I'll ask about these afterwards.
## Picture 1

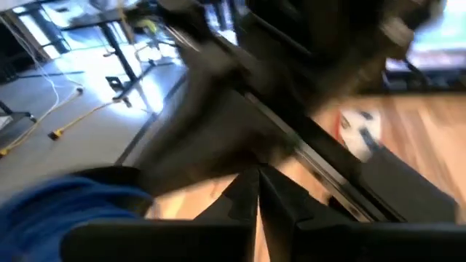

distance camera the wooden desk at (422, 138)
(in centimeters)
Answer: 37.6cm
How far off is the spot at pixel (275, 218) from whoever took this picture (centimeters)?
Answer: 7.8cm
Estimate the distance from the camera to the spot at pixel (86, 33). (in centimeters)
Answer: 354.7cm
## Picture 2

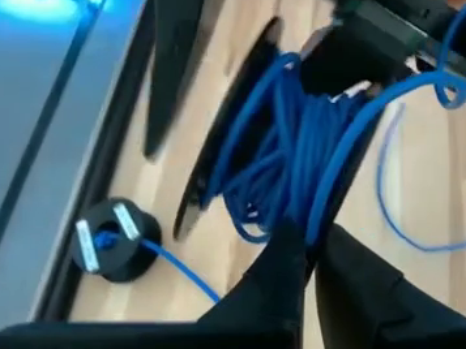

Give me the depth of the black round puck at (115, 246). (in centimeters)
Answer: 35.6cm
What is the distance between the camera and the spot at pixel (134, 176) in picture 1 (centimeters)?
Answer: 10.7cm
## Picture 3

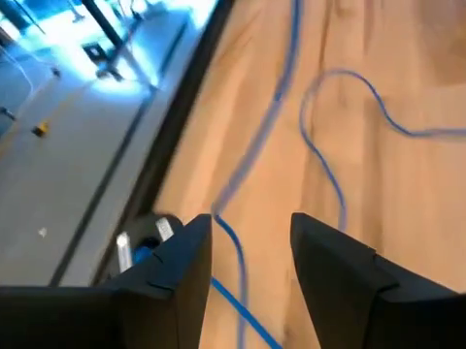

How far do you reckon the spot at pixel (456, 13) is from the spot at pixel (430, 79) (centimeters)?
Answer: 8.8cm
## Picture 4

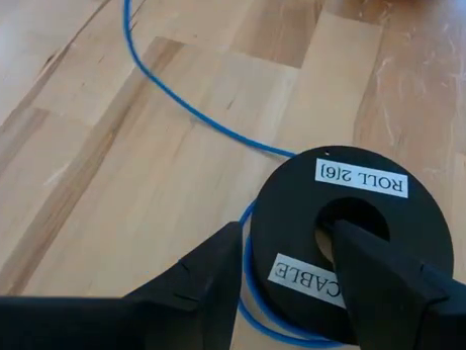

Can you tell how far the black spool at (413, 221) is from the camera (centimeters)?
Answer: 10.2cm
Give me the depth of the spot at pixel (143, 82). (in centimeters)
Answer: 16.2cm
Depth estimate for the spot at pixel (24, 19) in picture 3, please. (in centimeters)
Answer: 364.2cm
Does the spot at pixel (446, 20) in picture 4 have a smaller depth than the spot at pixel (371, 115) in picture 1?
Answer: Yes
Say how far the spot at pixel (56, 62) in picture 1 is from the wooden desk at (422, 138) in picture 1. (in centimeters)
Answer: 489.4cm
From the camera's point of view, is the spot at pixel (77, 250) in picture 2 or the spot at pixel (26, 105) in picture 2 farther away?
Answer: The spot at pixel (26, 105) in picture 2
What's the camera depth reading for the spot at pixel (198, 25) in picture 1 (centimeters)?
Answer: 13.7cm
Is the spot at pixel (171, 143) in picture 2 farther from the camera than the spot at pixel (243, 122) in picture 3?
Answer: Yes
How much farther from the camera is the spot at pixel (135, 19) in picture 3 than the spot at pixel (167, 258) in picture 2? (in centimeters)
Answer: 262.8cm
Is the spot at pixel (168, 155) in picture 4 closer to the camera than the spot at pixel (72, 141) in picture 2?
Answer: Yes
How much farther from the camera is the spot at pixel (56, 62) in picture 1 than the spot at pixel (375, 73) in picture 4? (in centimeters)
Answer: 367.9cm
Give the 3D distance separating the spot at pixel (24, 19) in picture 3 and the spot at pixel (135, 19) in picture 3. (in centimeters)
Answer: 173.5cm
